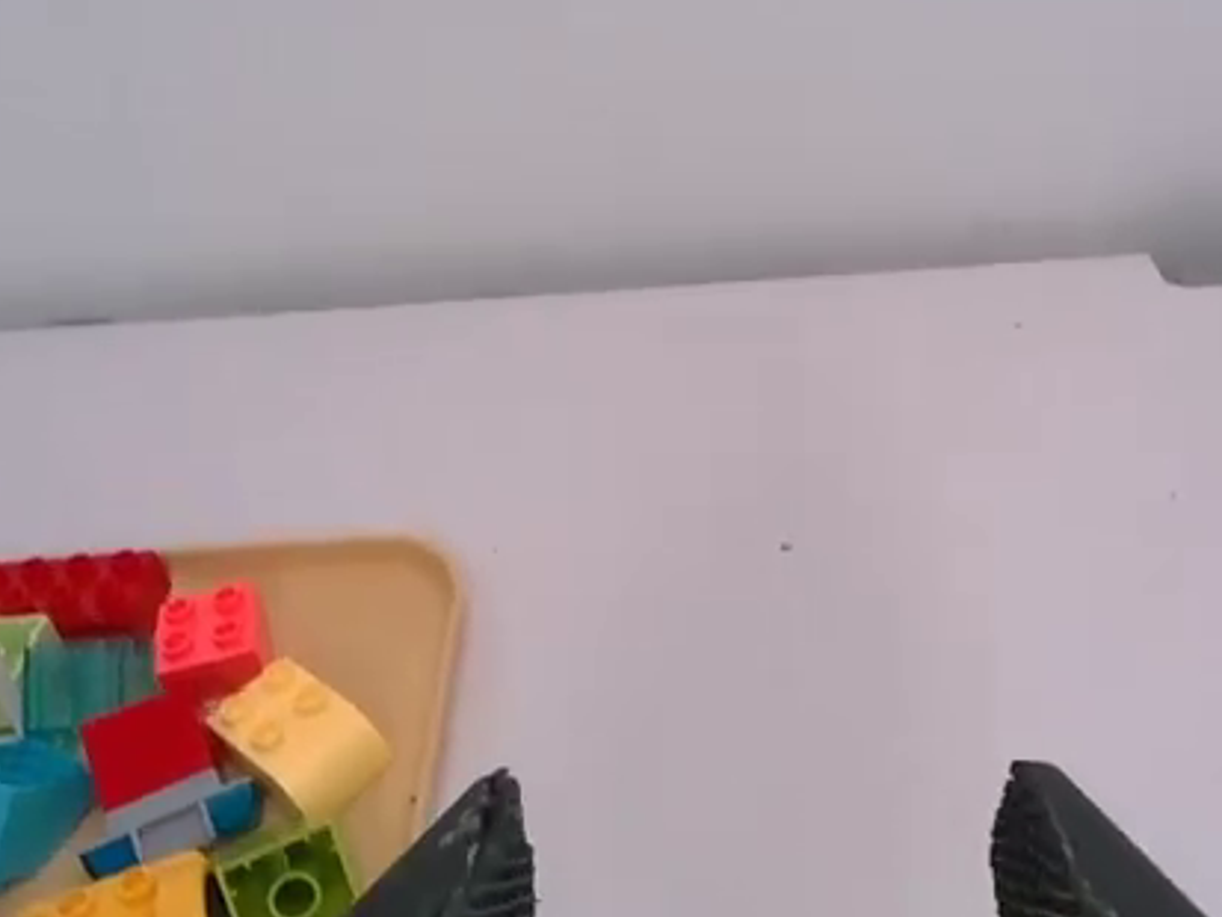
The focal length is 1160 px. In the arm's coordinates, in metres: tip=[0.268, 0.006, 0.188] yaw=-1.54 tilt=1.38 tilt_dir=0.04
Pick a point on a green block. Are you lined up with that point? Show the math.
Green block: pixel (285, 885)
Where the gripper would land if lowered vertically: below the image
Error right in the image ≈ -0.136 m
Error up in the image ≈ 0.120 m
Image right, in the arm's axes = (cos(yaw), sin(yaw)) = (cos(-1.54), sin(-1.54)) = (0.031, -1.000)
Image up, in the arm's axes = (-sin(yaw), cos(yaw)) = (1.000, 0.031)
Move = error right * image right + error up * image up = -0.136 * (0.031, -1.000) + 0.120 * (1.000, 0.031) = (0.116, 0.140) m
Target = tip + move = (0.268, 0.006) + (0.116, 0.140) = (0.384, 0.146) m
Length of the move = sqrt(0.116^2 + 0.140^2) = 0.182 m
Lined up (within 0.02 m)? 0.182 >= 0.02, so no
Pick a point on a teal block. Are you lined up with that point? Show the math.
Teal block: pixel (10, 803)
Where the gripper would land if lowered vertically: below the image
Error right in the image ≈ -0.222 m
Error up in the image ≈ 0.142 m
Image right, in the arm's axes = (cos(yaw), sin(yaw)) = (cos(-1.54), sin(-1.54)) = (0.031, -1.000)
Image up, in the arm's axes = (-sin(yaw), cos(yaw)) = (1.000, 0.031)
Move = error right * image right + error up * image up = -0.222 * (0.031, -1.000) + 0.142 * (1.000, 0.031) = (0.135, 0.226) m
Target = tip + move = (0.268, 0.006) + (0.135, 0.226) = (0.403, 0.232) m
Length of the move = sqrt(0.135^2 + 0.226^2) = 0.263 m
Lined up (within 0.02 m)? 0.263 >= 0.02, so no
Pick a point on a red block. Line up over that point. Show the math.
Red block: pixel (214, 634)
Where the gripper would land if lowered vertically: below the image
Error right in the image ≈ -0.187 m
Error up in the image ≈ 0.209 m
Image right, in the arm's axes = (cos(yaw), sin(yaw)) = (cos(-1.54), sin(-1.54)) = (0.031, -1.000)
Image up, in the arm's axes = (-sin(yaw), cos(yaw)) = (1.000, 0.031)
Move = error right * image right + error up * image up = -0.187 * (0.031, -1.000) + 0.209 * (1.000, 0.031) = (0.203, 0.193) m
Target = tip + move = (0.268, 0.006) + (0.203, 0.193) = (0.471, 0.199) m
Length of the move = sqrt(0.203^2 + 0.193^2) = 0.280 m
Lined up already (within 0.02 m)? 0.280 >= 0.02, so no
